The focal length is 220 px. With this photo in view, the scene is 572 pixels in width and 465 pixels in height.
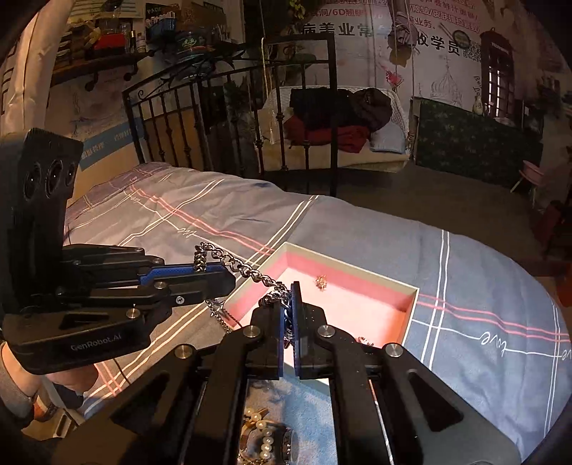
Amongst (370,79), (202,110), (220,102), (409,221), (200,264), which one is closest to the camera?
(200,264)

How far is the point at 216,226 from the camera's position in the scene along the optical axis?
469 mm

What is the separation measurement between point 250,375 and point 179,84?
50.26 inches

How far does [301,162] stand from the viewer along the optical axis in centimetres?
141.6

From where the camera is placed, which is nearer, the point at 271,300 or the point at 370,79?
the point at 271,300

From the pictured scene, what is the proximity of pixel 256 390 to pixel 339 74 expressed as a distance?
107.81 inches

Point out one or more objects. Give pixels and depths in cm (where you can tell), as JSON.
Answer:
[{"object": "pearl bracelet", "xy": [263, 436]}, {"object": "small gold ornament", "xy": [321, 283], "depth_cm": 30.1}]

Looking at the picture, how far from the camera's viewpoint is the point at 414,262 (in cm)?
32.2

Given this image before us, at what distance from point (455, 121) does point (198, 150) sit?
7.698ft

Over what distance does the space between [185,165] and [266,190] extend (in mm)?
832

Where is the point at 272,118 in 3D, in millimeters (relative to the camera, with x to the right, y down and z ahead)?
(-56, -507, 902)

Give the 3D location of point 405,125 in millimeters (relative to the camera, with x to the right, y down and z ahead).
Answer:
(917, -802, 1350)

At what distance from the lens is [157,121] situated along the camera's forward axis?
3.388ft

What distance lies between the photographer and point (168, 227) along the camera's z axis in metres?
0.477

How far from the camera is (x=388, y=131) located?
4.332 feet

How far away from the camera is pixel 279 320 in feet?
0.289

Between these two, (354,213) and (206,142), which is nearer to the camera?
(354,213)

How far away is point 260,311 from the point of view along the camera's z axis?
0.096 metres
